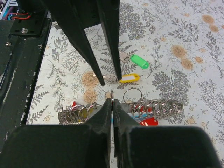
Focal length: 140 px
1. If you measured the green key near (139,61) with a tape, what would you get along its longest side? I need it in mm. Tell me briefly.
around 48mm
